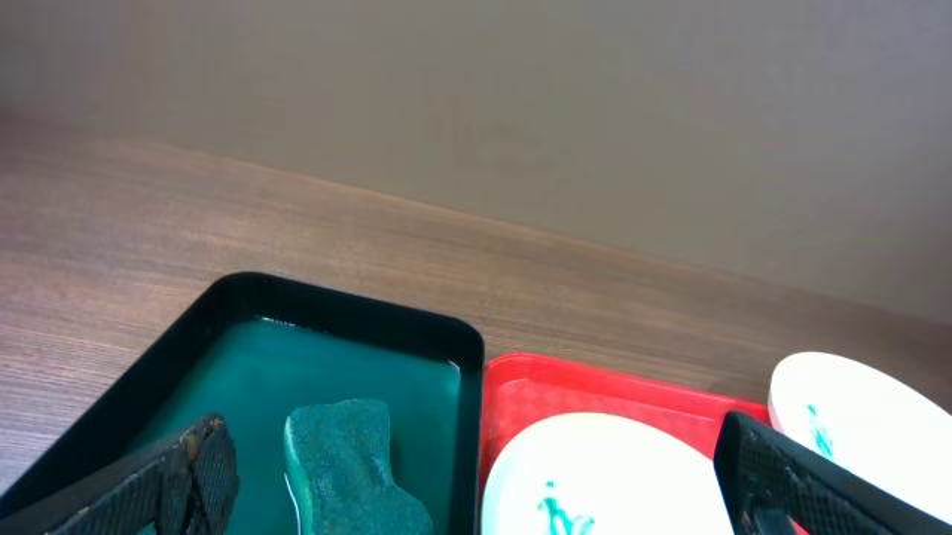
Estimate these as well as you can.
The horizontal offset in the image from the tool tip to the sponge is 2.3 inches to the left.
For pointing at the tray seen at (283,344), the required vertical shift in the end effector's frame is down.
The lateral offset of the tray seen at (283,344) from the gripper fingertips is 5.3 inches to the left.
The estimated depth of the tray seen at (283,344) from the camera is 13.2 inches.
